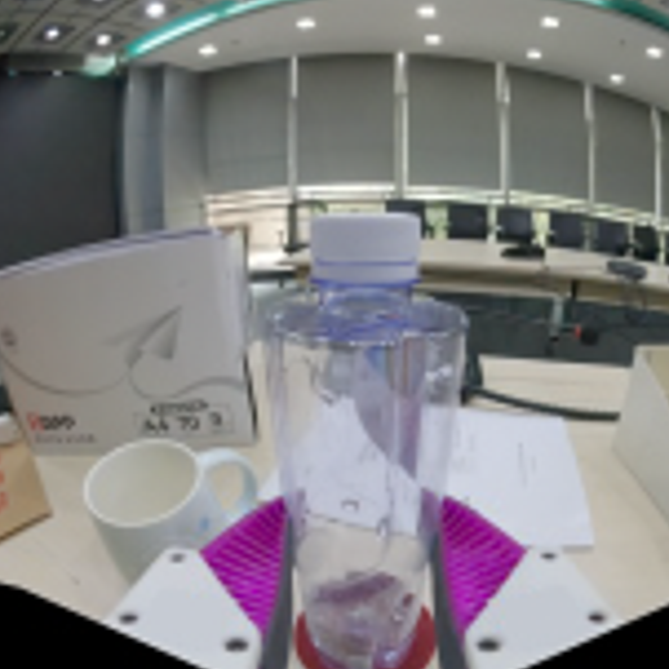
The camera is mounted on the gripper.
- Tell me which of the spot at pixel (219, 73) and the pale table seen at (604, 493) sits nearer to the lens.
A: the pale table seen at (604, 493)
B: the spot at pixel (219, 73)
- A
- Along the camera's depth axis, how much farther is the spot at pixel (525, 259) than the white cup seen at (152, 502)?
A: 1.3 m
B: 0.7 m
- A
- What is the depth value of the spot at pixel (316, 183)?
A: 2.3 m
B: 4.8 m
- B
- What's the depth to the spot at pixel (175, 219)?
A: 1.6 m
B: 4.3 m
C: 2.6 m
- B
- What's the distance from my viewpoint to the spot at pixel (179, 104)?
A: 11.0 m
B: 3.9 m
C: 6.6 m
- B
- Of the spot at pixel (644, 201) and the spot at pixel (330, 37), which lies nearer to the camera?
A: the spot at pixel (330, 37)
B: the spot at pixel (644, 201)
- A
